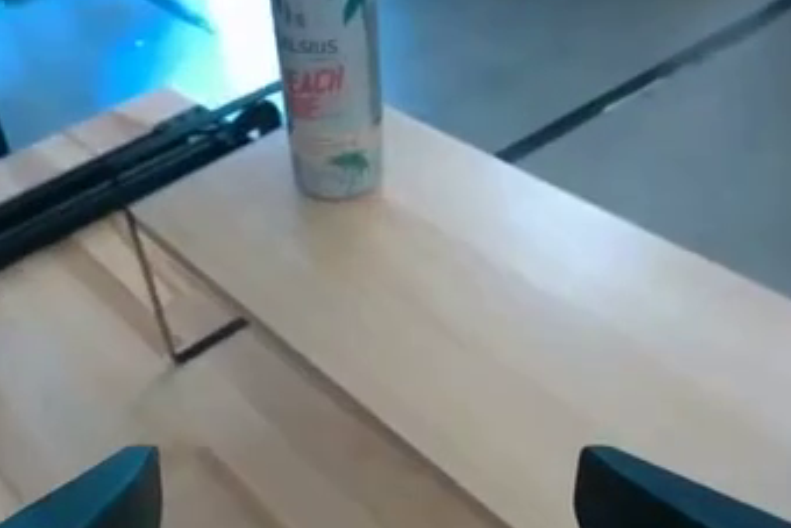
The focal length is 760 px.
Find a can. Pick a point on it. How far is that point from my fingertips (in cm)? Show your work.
Where the fingertips would meet: at (390, 490), depth ≈ 10.9 cm
Can: at (338, 38), depth ≈ 39.9 cm
Forward = object depth − fingertip depth = 39.9 − 10.9 = 29.0 cm
Right of the fingertips ≈ 0.1 cm
Down from the fingertips ≈ -18.9 cm
Distance = √(forward² + right² + down²) = √(29.0² + 0.1² + (-18.9)²) = 34.6 cm
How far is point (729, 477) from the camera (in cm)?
30.5
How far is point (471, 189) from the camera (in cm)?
45.8
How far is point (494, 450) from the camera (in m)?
0.327
